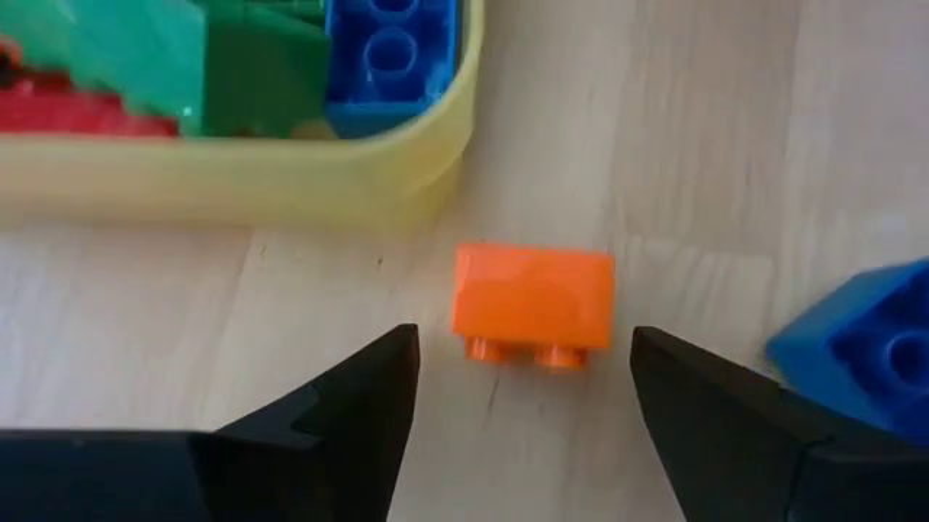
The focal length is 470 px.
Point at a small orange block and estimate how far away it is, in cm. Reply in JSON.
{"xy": [531, 302], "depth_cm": 9.8}
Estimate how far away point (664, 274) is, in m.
0.125
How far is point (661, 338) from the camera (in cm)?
9.5
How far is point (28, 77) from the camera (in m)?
0.109
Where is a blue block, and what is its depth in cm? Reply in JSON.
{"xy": [864, 355], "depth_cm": 10.1}
